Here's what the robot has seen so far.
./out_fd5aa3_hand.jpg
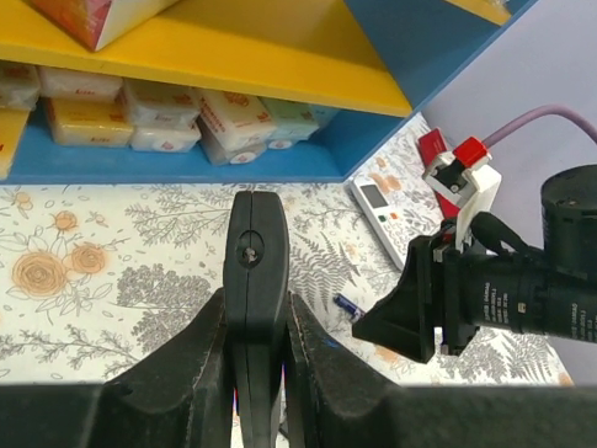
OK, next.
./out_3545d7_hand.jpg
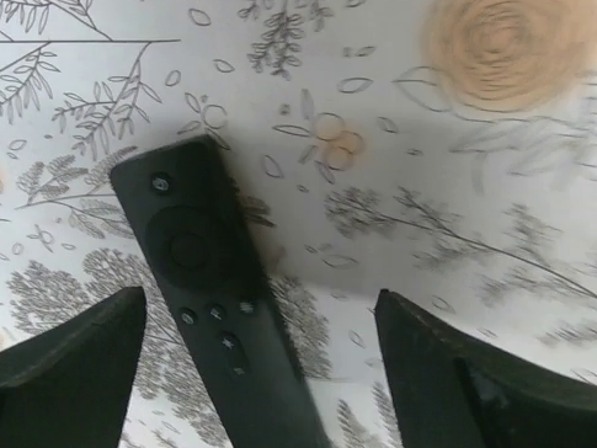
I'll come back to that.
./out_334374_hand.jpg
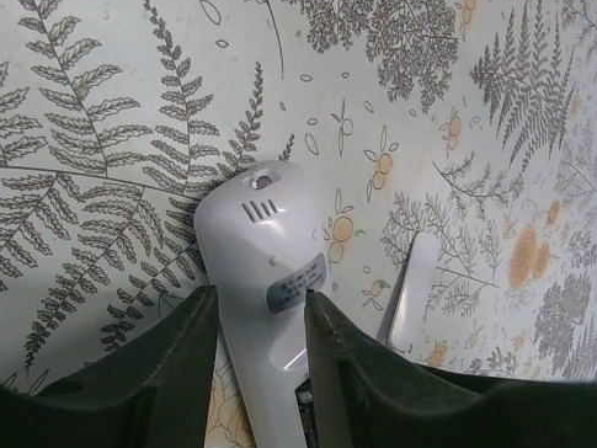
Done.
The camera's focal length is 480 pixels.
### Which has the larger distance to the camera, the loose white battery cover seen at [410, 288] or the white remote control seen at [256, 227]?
The loose white battery cover sits farther back.

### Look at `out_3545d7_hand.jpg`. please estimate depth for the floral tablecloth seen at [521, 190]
Somewhere near 5.4 inches.

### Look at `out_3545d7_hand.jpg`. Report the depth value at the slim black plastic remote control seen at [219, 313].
6.7 inches, roughly.

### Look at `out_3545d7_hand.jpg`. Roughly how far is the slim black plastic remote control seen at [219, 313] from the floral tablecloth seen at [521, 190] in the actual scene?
~4.1 inches

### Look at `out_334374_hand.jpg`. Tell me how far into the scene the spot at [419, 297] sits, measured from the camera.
Its depth is about 9.9 inches.

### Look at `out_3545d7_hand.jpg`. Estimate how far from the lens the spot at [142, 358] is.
I'd say 8.3 inches.

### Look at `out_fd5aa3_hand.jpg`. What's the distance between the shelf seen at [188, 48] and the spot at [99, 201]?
Straight line: 6.2 inches.

